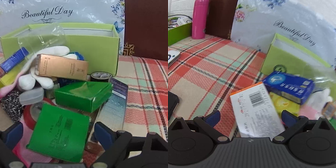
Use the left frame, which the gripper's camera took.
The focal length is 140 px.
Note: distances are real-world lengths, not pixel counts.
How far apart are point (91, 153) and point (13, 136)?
4.02 inches

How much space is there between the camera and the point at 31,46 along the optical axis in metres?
0.292

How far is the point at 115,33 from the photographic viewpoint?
1.037 ft

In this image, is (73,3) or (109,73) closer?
(109,73)

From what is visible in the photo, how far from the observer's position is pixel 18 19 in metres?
0.413

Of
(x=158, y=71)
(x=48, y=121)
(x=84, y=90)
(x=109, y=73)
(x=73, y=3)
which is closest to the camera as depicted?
(x=48, y=121)

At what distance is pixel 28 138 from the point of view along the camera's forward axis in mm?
162

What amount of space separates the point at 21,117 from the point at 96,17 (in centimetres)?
34.7

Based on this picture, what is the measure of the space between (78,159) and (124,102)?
0.110 m

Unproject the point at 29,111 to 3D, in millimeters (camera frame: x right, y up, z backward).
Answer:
(-69, -35, -173)

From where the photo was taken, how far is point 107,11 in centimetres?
37.8

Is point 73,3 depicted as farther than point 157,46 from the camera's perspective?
No

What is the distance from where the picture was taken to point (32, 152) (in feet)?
0.488

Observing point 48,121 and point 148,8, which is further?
point 148,8

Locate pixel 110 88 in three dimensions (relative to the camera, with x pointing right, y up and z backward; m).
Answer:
(0.039, -0.006, -0.203)

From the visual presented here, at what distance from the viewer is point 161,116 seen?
22.1cm

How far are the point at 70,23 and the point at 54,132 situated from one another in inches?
13.66

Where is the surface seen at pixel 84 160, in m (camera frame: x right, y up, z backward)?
(0.004, -0.091, -0.155)

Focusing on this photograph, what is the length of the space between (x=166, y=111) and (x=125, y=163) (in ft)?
0.723

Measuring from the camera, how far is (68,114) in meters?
0.168

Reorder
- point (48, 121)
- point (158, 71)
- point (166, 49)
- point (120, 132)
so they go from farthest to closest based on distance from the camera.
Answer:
point (166, 49) → point (158, 71) → point (48, 121) → point (120, 132)

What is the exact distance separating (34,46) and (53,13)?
0.571 ft

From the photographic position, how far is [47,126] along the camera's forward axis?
152 mm
